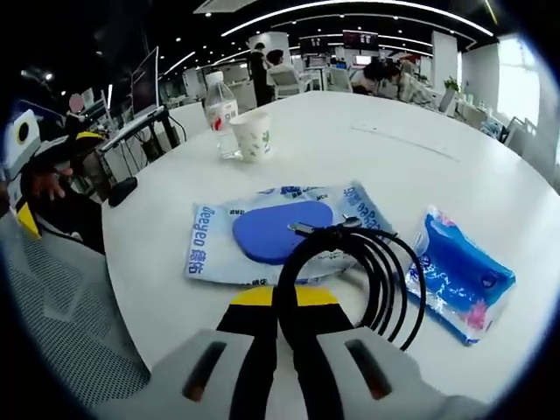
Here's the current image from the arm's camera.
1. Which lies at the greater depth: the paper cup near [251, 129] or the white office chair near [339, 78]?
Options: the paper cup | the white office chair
the white office chair
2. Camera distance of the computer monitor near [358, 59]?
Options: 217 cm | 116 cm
217 cm
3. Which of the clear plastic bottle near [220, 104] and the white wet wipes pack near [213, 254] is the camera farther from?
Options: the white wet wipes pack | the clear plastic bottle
the clear plastic bottle
